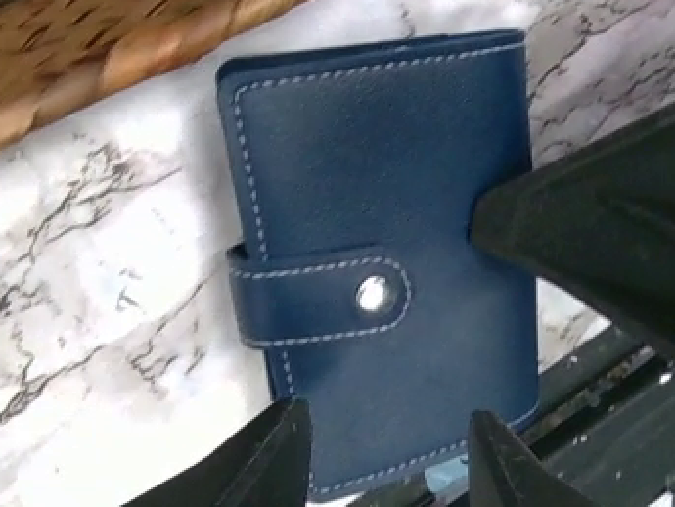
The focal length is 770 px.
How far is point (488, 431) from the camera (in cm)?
12.8
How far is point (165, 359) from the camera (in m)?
0.188
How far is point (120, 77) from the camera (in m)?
0.095
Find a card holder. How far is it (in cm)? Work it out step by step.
Pixel: (370, 186)
Edge pixels: (369, 45), (400, 479)
Apparent size = sqrt((400 - 369)**2 + (479 - 45)**2) = 435 px
True size ~ 10.6 cm
Depth = focal length * true size / apparent size = 770 * 10.6 / 435 = 18.8 cm
